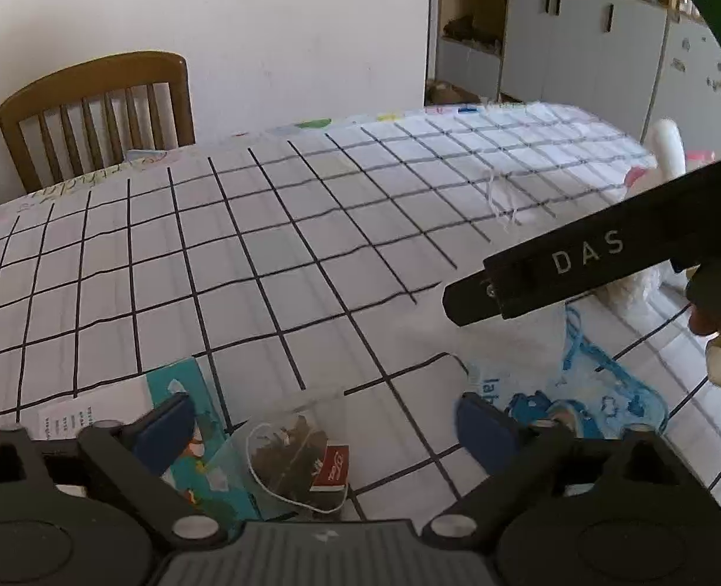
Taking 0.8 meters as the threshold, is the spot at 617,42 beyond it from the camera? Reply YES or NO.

YES

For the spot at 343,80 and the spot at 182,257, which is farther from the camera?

The spot at 343,80 is the farther one.

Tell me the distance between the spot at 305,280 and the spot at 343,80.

roughly 1.045 meters

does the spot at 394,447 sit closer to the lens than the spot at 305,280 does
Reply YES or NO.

YES

